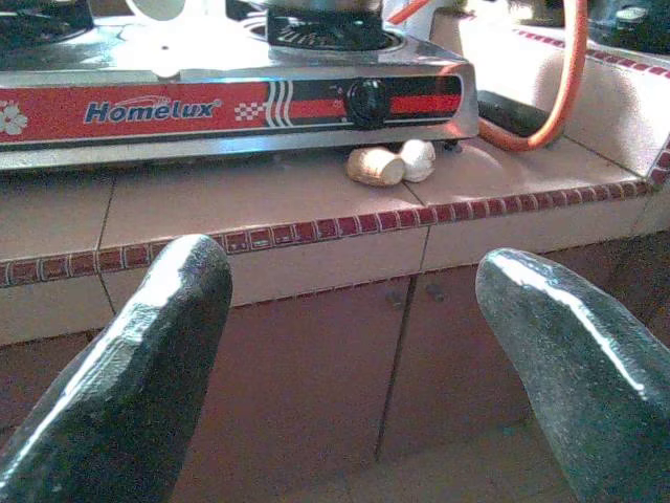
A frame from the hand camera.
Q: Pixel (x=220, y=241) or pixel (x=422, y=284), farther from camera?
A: It would be pixel (x=422, y=284).
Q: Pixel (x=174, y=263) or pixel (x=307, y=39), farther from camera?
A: It would be pixel (x=307, y=39).
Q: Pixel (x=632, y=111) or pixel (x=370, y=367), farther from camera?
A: It would be pixel (x=370, y=367).
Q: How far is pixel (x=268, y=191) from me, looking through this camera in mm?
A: The depth is 397 millimetres.
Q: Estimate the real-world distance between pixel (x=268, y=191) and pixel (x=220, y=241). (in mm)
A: About 79 millimetres.
